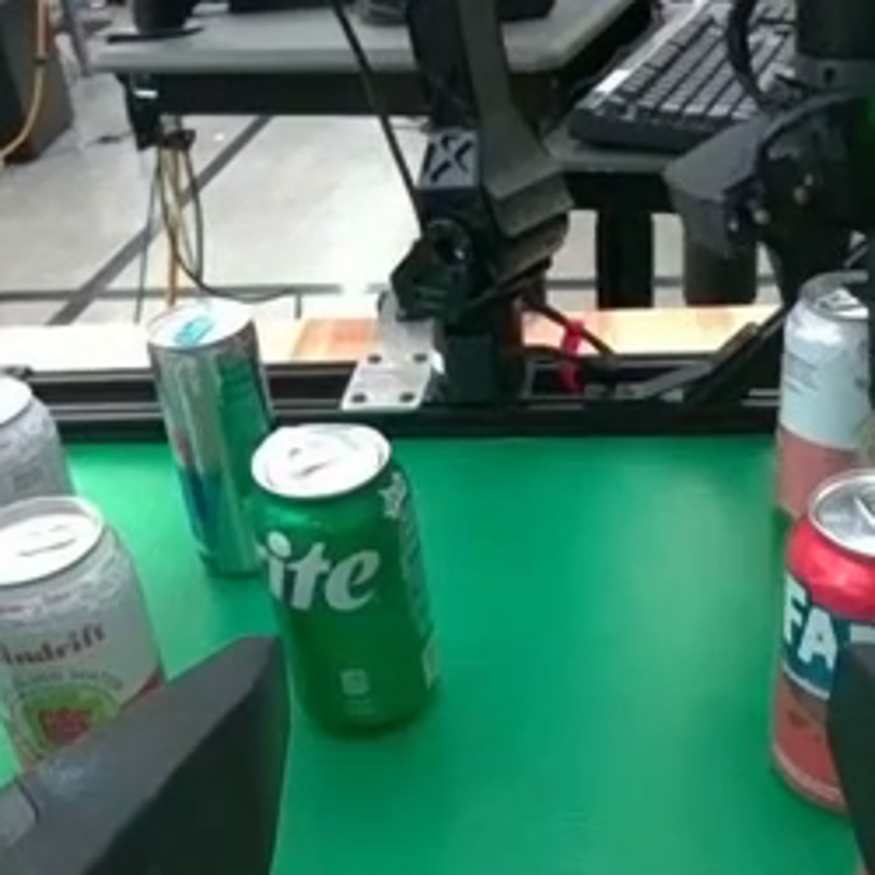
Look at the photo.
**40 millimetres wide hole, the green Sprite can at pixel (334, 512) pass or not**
no

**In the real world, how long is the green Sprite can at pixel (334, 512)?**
130 millimetres

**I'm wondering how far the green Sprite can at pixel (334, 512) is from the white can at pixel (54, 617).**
107 millimetres

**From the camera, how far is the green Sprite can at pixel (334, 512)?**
430 millimetres

